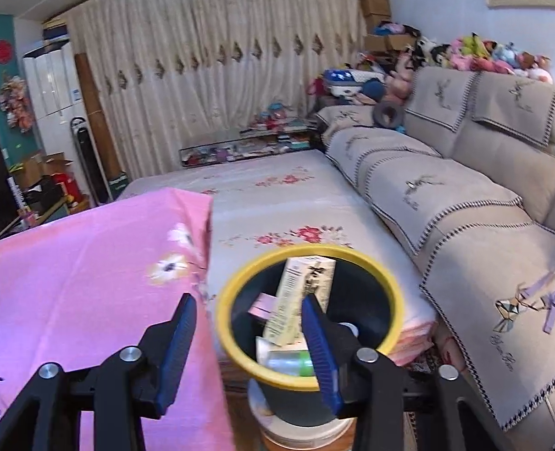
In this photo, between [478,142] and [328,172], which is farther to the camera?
[328,172]

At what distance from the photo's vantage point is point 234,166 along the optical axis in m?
2.265

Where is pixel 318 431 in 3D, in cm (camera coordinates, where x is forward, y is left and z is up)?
(37.7, -7.8, -34.1)

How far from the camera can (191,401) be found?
0.184 m

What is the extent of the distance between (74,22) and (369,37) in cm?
291.7

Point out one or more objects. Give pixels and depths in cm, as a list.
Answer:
- cream carton (306, 285): 35.3 cm
- green-and-white bottle (287, 363): 30.6 cm
- flower-print covered platform (274, 197): 165.4 cm
- grey sofa (480, 230): 71.2 cm
- pink floral table (67, 298): 29.0 cm
- pink scrap (262, 305): 38.7 cm

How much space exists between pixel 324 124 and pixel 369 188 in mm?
944

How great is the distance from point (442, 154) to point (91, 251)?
1.691m

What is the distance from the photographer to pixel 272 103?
101.66 inches

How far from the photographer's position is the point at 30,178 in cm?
149.0

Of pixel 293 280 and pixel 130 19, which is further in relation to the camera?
pixel 130 19

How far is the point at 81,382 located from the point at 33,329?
1.055ft

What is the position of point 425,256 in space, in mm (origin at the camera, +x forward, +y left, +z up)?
(844, -495, -100)

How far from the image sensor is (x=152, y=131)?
2535 millimetres

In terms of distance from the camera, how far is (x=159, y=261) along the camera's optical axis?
346 millimetres

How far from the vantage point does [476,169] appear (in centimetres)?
111.7

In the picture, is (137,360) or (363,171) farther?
(363,171)

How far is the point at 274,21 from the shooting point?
2137 millimetres
